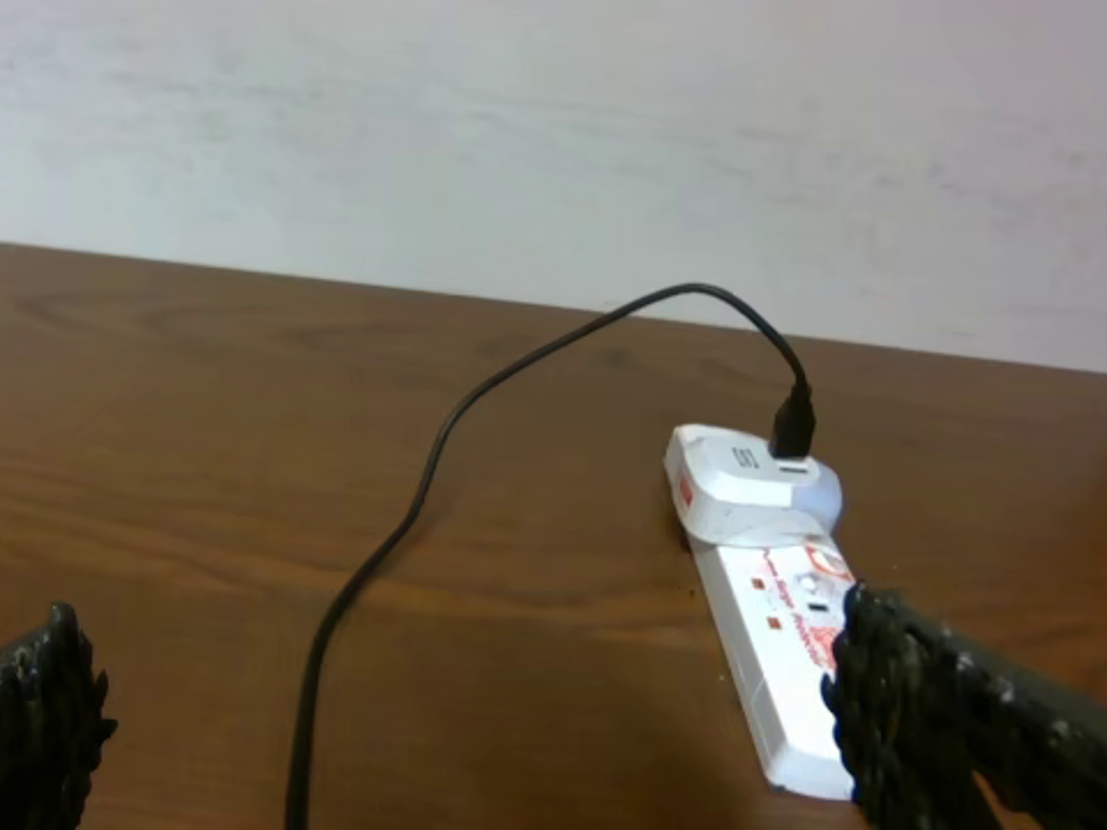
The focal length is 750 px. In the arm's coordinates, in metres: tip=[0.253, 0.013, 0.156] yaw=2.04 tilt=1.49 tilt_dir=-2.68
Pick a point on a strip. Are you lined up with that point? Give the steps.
Strip: at (780, 635)
Going straight down, the gripper lands: below the picture
Gap right in the picture ~ 0.146 m
Gap up in the picture ~ 0.155 m
Picture right, in the arm's axes = (cos(yaw), sin(yaw)) = (cos(2.04), sin(2.04)) = (-0.452, 0.892)
Picture up, in the arm's axes = (-sin(yaw), cos(yaw)) = (-0.892, -0.452)
Move = gap right * picture right + gap up * picture up = 0.146 * (-0.452, 0.892) + 0.155 * (-0.892, -0.452) = (-0.204, 0.060) m
Target = tip + move = (0.253, 0.013) + (-0.204, 0.060) = (0.049, 0.073) m
Length of the move = sqrt((-0.204)**2 + 0.060**2) = 0.213 m
Lined up (within 0.02 m)? 0.213 >= 0.02, so no
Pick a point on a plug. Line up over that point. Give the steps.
Plug: at (750, 476)
Going straight down, the gripper lands: below the picture
Gap right in the picture ~ 0.146 m
Gap up in the picture ~ 0.220 m
Picture right, in the arm's axes = (cos(yaw), sin(yaw)) = (cos(2.04), sin(2.04)) = (-0.452, 0.892)
Picture up, in the arm's axes = (-sin(yaw), cos(yaw)) = (-0.892, -0.452)
Move = gap right * picture right + gap up * picture up = 0.146 * (-0.452, 0.892) + 0.220 * (-0.892, -0.452) = (-0.262, 0.031) m
Target = tip + move = (0.253, 0.013) + (-0.262, 0.031) = (-0.009, 0.044) m
Length of the move = sqrt((-0.262)**2 + 0.031**2) = 0.264 m
Lined up before the move (within 0.02 m)? 0.264 >= 0.02, so no
